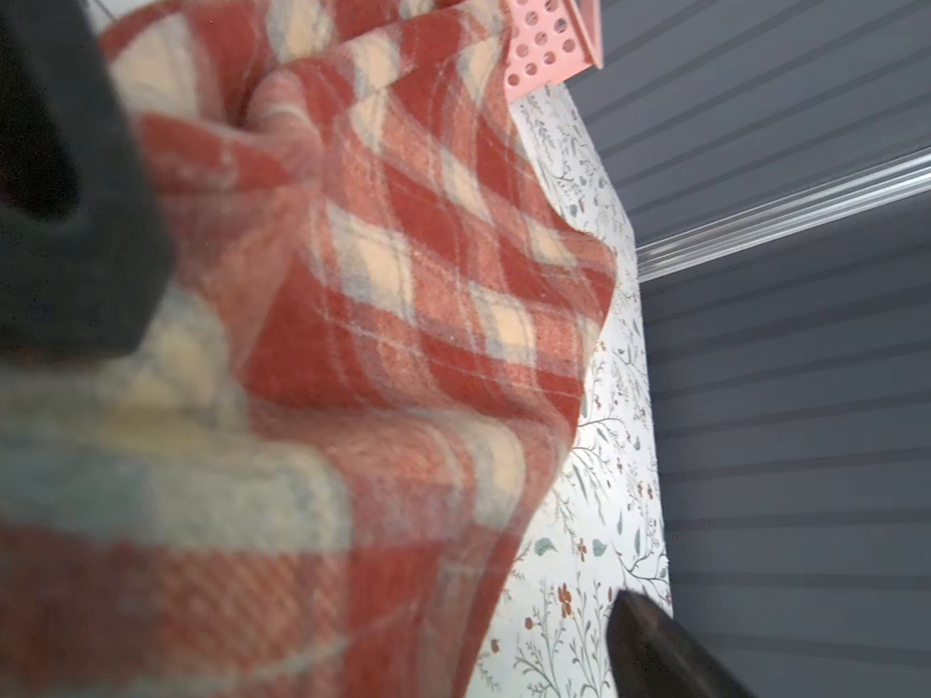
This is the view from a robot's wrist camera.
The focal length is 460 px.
Operator: How much left-right adjustment before the fingers are lined up with the pink basket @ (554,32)?
[a] 8.2cm to the right
[b] 8.2cm to the left
Robot: [a] 8.2cm to the right
Operator: remaining TCP advance to the pink basket?
[a] 19.6cm
[b] 11.4cm
[c] 33.6cm
Robot: [c] 33.6cm
Operator: in gripper frame, up/down to the pink basket?
[a] 13.4cm down
[b] 13.4cm up
Robot: [b] 13.4cm up
